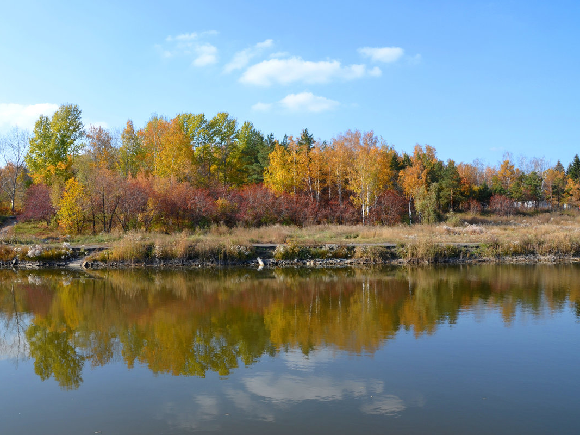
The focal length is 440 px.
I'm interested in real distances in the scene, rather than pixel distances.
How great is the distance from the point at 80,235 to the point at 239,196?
13148 millimetres

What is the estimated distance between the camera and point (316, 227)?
3390 cm

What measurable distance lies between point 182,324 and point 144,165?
38.6m

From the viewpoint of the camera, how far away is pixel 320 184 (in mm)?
47699

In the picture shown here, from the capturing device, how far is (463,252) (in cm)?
2640

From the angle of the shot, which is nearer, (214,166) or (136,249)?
(136,249)

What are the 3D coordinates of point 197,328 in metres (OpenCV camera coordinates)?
(-2.42, 2.91, 11.43)

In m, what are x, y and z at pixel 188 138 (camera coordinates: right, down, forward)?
(-10.69, -8.30, 46.01)

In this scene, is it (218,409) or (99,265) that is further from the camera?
(99,265)

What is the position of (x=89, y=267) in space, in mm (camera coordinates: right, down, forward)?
(-11376, 2819, 24512)

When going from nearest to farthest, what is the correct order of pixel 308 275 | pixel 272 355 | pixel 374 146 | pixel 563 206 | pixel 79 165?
1. pixel 272 355
2. pixel 308 275
3. pixel 79 165
4. pixel 374 146
5. pixel 563 206

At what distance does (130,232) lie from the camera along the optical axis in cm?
2794

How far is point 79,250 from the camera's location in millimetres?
25908

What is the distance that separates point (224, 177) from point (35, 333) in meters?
41.6

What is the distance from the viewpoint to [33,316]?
13154 mm

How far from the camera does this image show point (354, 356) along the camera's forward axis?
29.8 ft

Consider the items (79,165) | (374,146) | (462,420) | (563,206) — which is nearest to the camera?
(462,420)

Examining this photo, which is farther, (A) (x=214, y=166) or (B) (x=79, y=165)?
(A) (x=214, y=166)

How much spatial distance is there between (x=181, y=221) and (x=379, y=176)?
72.4 ft

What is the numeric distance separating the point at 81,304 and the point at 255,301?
598 centimetres

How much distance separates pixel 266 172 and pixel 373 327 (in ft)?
122

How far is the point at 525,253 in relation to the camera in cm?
2665

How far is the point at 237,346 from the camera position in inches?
389
